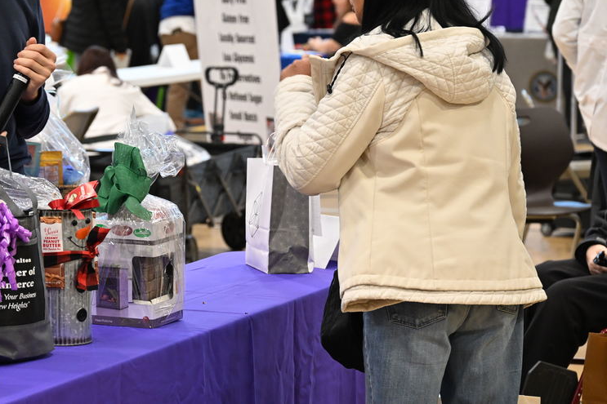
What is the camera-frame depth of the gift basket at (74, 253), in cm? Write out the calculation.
Edge pixels: (71, 189), (84, 344)
Actual size across the line of sight ≈ 31.7 cm
Size in the image = √((84 - 71)² + (344 - 189)²) = 156 px
Focal length ≈ 2670 px
Distance from the camera = focal length × actual size / size in the image = 2670 × 31.7 / 156 = 542.6 cm
